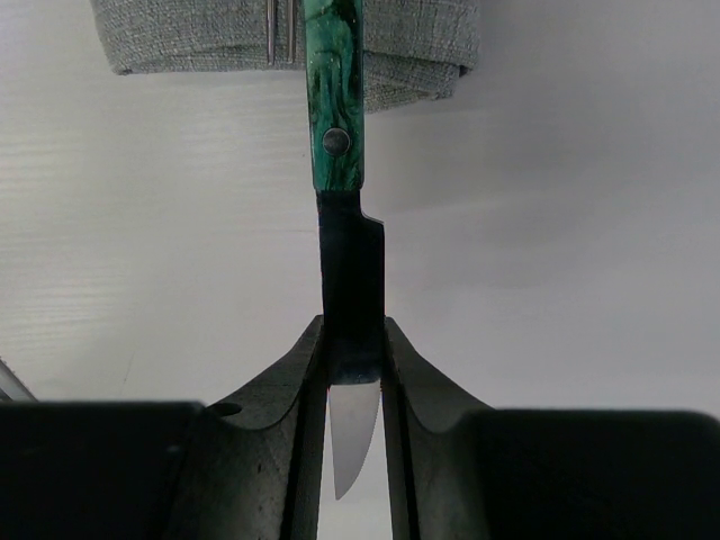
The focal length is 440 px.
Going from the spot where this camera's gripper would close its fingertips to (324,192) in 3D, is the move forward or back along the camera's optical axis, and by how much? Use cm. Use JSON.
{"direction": "back", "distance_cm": 4.3}

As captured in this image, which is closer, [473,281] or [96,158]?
[96,158]

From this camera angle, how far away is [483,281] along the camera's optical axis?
0.668ft

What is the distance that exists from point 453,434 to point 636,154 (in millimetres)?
167

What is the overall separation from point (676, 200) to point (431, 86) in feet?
0.407

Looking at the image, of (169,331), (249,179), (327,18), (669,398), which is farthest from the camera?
(669,398)

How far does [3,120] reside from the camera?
16.2 centimetres

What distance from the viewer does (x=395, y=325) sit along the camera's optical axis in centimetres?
13.1

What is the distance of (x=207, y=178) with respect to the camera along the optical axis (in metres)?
0.175

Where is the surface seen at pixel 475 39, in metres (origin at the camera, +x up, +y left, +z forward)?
(0.058, -0.029, 0.110)

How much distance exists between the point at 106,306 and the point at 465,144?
189 millimetres

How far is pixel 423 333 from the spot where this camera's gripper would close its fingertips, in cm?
8.6

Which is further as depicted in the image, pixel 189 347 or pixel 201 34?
pixel 189 347

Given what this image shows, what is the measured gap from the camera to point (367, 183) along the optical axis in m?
0.174

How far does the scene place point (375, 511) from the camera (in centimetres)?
36.1

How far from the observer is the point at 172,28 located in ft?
0.385

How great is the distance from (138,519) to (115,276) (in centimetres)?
20.8

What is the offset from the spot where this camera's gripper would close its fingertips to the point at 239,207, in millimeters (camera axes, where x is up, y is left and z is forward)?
(44, 48, 33)

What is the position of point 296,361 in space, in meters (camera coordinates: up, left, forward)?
(-0.021, 0.015, 0.099)

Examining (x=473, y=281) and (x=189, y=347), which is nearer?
(x=473, y=281)

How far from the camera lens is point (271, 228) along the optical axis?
18.9 cm

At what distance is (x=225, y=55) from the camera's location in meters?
0.123

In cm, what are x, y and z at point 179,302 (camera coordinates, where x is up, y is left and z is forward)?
(-1.6, 9.0, 21.8)

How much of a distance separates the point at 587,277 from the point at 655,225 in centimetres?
3.4

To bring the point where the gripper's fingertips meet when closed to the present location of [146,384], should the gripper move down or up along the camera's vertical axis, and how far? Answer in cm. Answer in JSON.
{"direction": "down", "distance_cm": 5.0}

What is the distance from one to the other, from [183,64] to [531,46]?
4.25 inches

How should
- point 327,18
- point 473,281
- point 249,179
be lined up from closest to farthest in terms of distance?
point 327,18 < point 249,179 < point 473,281
